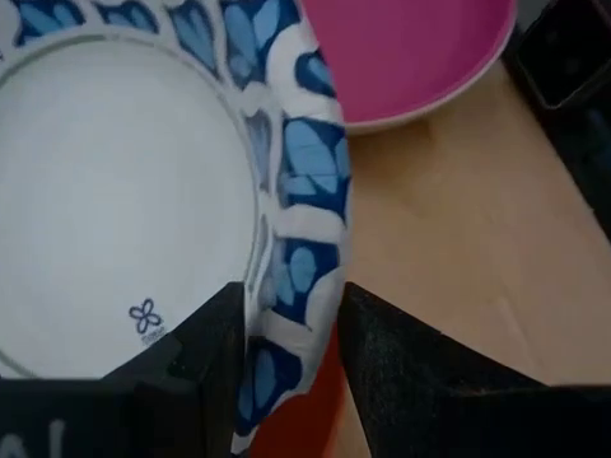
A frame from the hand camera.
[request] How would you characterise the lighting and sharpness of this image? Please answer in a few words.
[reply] Dim lighting, somewhat blurry.
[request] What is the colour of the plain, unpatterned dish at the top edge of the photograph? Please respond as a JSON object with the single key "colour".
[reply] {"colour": "pink"}
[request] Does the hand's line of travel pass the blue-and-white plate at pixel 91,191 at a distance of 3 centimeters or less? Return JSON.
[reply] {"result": false}
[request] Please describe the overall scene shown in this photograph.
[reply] A white dish with a blue patterned rim is positioned at the dark gripper jaws at the bottom of the view. A bright pink bowl-like dish is partly visible at the top, and part of an orange-red object appears beneath the patterned dish. A tan surface lies to the right, with dark objects in the upper right corner.
